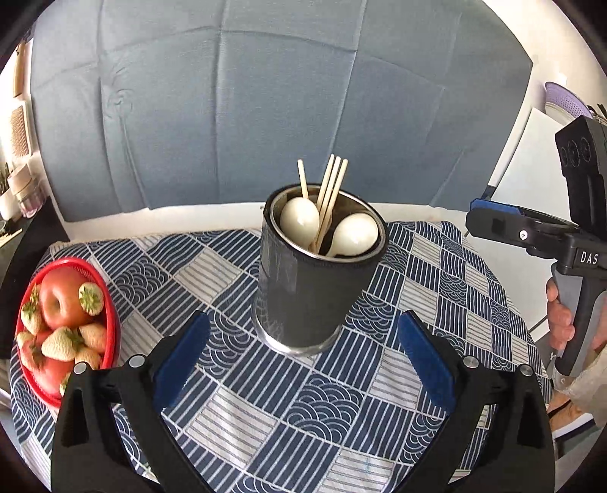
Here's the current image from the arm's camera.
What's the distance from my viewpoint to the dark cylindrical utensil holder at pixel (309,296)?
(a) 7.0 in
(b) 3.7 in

a

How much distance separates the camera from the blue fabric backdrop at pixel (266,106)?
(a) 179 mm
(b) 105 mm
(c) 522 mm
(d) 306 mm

d

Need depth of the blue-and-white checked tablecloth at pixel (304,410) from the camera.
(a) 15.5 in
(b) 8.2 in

b

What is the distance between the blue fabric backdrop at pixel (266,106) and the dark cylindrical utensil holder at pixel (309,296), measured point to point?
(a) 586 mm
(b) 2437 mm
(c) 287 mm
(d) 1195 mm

c

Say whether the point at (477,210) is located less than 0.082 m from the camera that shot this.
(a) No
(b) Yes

a

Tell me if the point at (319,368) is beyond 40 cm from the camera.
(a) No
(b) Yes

a

